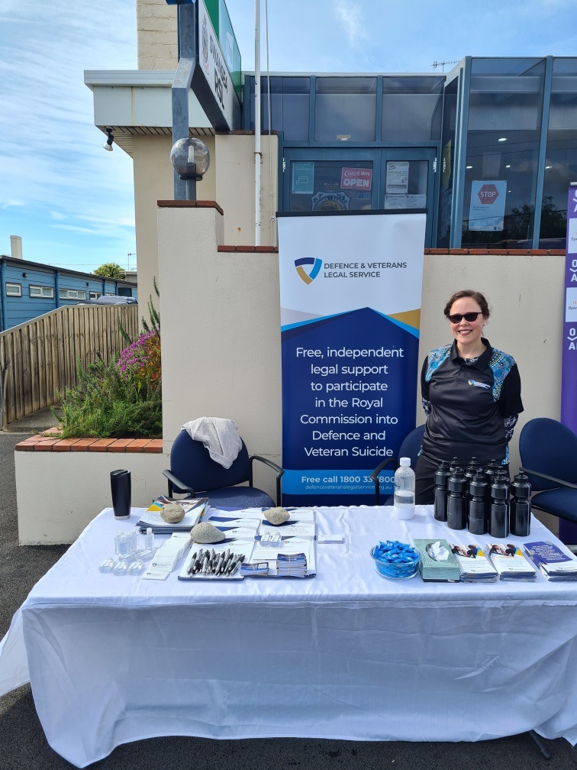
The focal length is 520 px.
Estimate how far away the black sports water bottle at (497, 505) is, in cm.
207.0
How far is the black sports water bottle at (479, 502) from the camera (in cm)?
210.2
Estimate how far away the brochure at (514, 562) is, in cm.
186.3
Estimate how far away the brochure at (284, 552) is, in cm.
198.9
